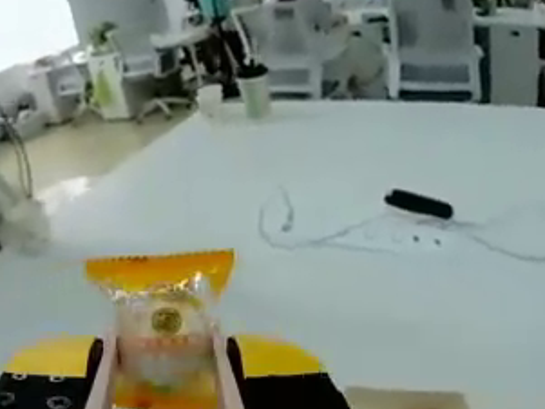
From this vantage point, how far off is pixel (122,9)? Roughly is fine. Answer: 5.1 metres
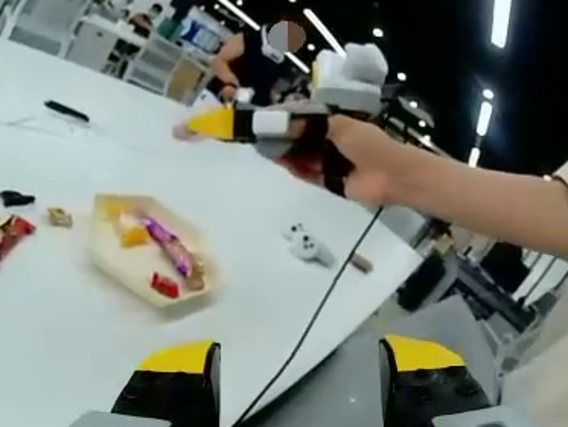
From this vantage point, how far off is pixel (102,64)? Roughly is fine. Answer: 2.4 metres
